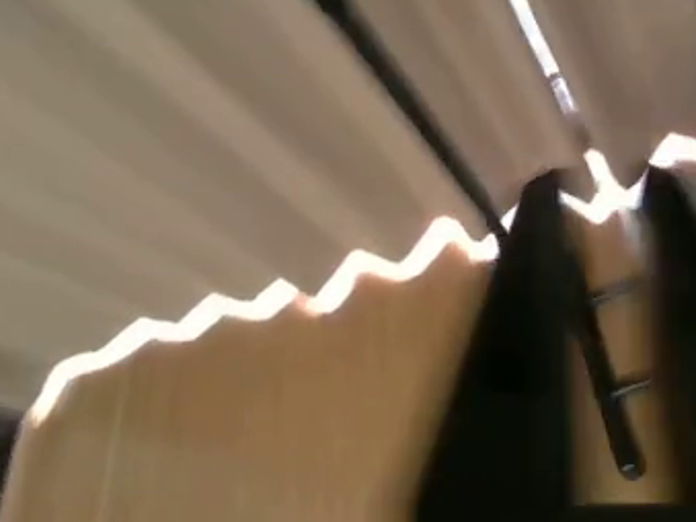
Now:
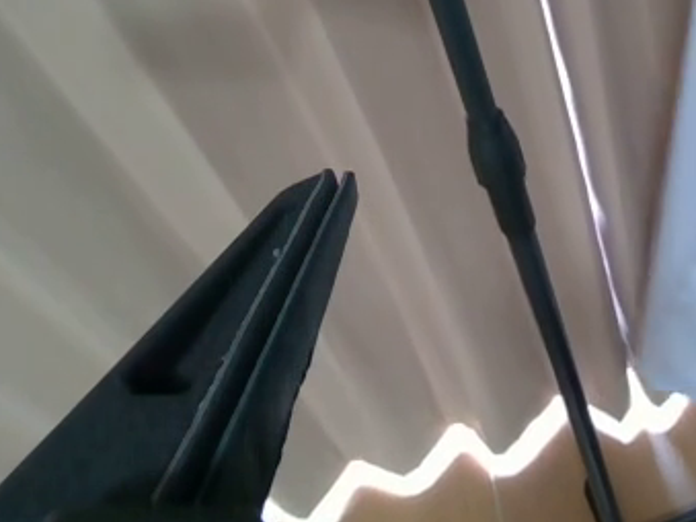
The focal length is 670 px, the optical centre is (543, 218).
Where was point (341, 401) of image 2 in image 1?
[313, 197]
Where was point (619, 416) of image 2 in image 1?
[588, 200]
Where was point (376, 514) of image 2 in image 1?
[372, 295]
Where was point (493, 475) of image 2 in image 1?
[472, 258]
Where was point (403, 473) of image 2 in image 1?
[392, 259]
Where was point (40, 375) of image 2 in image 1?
[29, 185]
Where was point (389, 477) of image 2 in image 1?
[380, 263]
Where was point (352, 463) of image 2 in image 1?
[342, 252]
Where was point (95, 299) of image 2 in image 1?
[47, 114]
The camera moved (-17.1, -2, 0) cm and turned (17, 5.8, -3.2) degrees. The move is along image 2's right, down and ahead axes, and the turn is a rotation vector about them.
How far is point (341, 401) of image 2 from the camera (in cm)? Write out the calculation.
Match in image 1: (313, 197)
Lens distortion: small
Corrected for the turn = (313, 197) rotated by (-17, -5.8, 3.2) degrees = (220, 387)
Shift in x = 220 - 341 = -121 px
Pixels from centre = 220 - 543 = -323 px
Depth = (focal length * move right - pixels from centre * move ahead) / shift = (670 * (-17.1) - (-323) * 0) / (-121) = (-11457 - 0) / (-121) = -11457 / (-121) = 94.7 cm
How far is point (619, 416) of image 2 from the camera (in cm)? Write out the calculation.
Match in image 1: (588, 200)
Lens distortion: small
Corrected for the turn = (588, 200) rotated by (-17, -5.8, 3.2) degrees = (515, 404)
Shift in x = 515 - 619 = -104 px
Pixels from centre = 515 - 543 = -28 px
Depth = (focal length * move right - pixels from centre * move ahead) / shift = (670 * (-17.1) - (-28) * 0) / (-104) = (-11457 - 0) / (-104) = -11457 / (-104) = 110.2 cm
